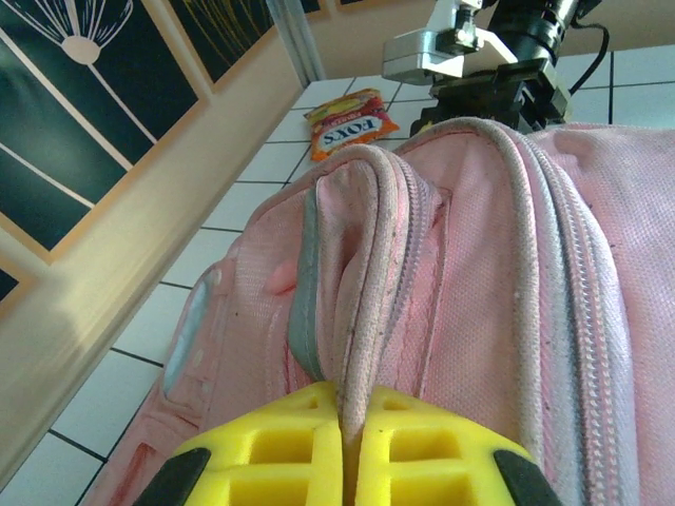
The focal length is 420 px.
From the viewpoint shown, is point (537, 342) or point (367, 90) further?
point (367, 90)

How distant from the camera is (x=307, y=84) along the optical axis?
0.85 metres

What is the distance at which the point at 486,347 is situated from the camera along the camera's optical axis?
92 millimetres

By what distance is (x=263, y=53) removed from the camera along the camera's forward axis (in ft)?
2.44

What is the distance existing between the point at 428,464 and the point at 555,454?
32 mm

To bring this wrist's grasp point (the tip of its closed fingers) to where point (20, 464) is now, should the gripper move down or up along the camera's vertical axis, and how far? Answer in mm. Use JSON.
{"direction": "down", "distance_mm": 182}

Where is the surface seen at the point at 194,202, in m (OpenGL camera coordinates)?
(-0.215, 0.080, -0.634)

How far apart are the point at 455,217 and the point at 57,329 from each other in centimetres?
51.3

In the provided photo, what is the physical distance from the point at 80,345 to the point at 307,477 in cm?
53.7

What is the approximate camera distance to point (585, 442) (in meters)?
0.08

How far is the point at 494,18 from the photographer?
0.32 meters

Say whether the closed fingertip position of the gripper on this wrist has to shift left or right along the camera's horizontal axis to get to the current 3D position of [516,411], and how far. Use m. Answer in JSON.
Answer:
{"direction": "right", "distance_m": 0.034}

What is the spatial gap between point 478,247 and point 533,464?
5.4 centimetres

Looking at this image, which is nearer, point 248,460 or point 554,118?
point 248,460

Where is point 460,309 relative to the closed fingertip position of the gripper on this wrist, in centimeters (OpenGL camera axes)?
(2.8, 2.1, -0.6)

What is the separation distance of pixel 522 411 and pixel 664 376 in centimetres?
3.3

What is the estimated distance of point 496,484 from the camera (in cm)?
5.6

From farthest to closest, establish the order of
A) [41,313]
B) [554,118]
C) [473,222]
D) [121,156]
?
[121,156], [41,313], [554,118], [473,222]

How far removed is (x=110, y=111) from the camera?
0.51m

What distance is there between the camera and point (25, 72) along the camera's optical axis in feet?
1.41

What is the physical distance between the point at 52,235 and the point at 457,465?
0.53 m

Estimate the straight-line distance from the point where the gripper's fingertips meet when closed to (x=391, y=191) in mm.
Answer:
51

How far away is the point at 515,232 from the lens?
98mm

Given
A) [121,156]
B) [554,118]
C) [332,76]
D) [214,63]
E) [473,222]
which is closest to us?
[473,222]

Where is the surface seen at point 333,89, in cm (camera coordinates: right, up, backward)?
(-0.3, 30.5, -76.4)

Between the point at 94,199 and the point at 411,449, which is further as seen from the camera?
the point at 94,199

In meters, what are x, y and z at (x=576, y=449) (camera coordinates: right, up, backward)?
(0.045, -0.036, -0.077)
